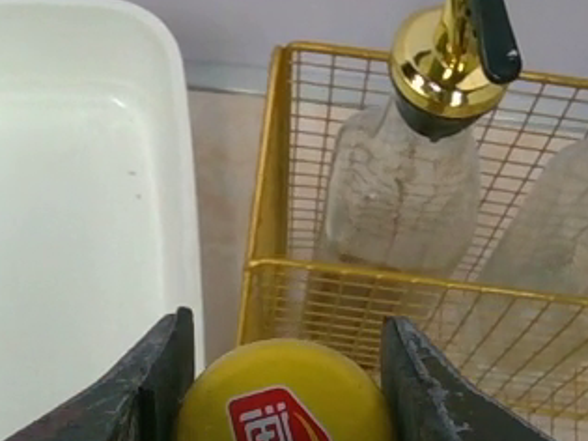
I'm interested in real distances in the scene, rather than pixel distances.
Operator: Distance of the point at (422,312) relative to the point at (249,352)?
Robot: 22.1 centimetres
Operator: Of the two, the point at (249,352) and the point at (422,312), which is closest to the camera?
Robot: the point at (249,352)
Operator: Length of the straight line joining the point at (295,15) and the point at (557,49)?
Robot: 18.0 centimetres
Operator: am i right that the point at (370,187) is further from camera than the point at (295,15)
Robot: no
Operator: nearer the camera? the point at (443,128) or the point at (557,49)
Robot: the point at (443,128)
